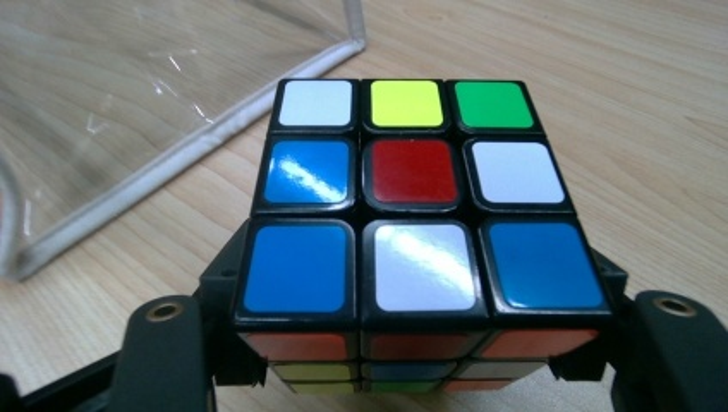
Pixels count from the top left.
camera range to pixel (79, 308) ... 0.130 m
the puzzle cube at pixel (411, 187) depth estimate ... 0.070 m
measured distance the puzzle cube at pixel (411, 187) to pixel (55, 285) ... 0.140 m
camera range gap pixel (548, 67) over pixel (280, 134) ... 0.140 m
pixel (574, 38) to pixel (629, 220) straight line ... 0.145 m
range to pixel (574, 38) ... 0.240 m
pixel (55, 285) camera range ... 0.135 m
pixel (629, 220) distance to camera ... 0.155 m
